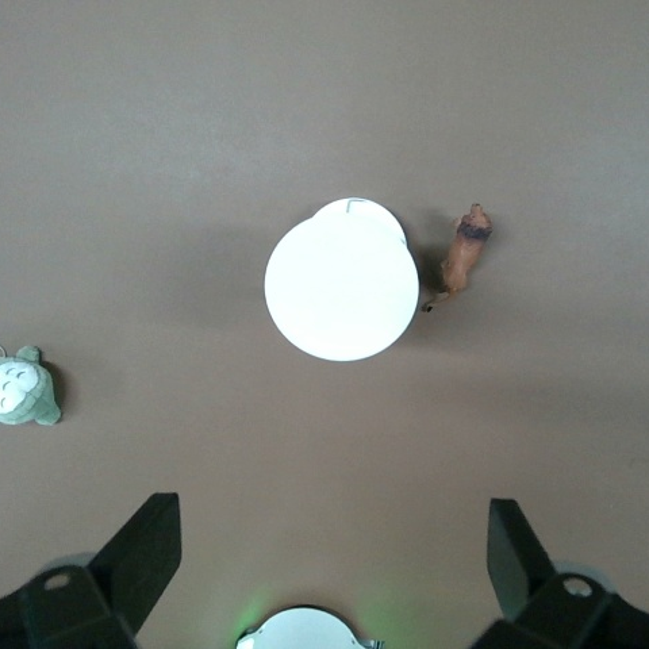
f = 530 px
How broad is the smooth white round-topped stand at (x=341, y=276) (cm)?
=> 11.2 cm
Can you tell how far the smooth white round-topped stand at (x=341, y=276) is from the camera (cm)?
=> 38.8 cm
